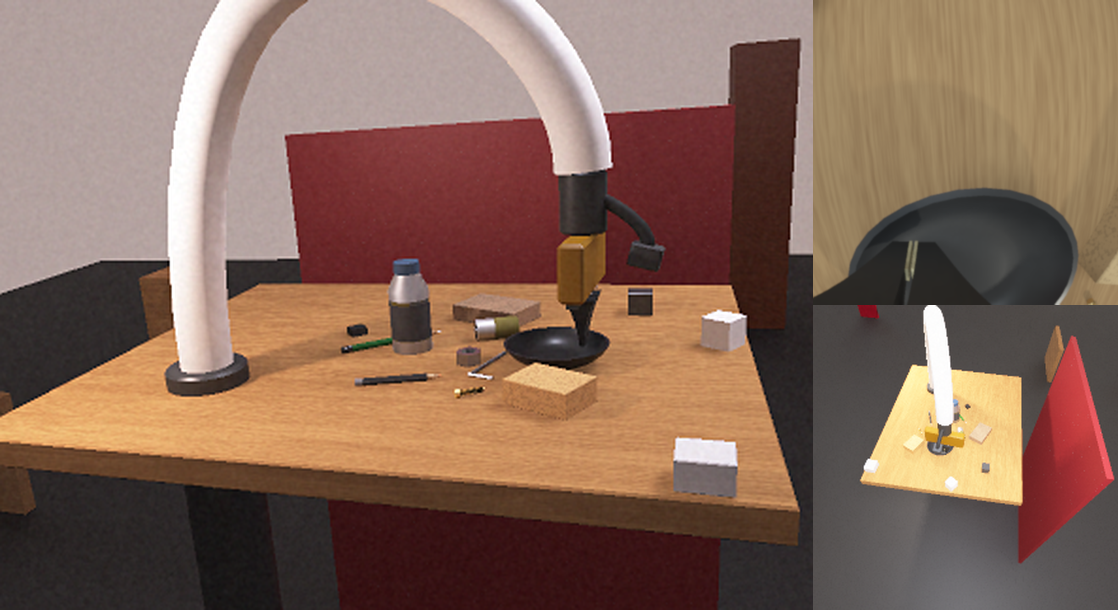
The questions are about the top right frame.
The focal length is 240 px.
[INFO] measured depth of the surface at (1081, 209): 121 mm.
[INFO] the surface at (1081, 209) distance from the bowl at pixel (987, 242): 57 mm.
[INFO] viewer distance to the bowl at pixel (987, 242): 111 mm.
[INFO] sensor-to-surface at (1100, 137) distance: 112 mm.
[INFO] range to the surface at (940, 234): 106 mm.
